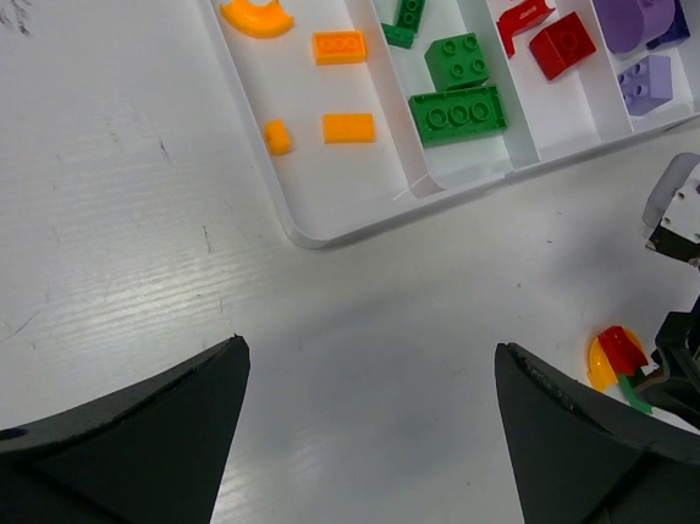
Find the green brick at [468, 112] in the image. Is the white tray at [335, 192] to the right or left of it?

left

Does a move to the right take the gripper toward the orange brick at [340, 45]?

no

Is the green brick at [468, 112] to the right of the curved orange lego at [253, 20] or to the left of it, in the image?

right

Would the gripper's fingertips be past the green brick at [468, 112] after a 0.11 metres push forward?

no

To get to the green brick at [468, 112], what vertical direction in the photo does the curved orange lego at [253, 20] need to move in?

down

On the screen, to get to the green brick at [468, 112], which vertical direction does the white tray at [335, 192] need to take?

up

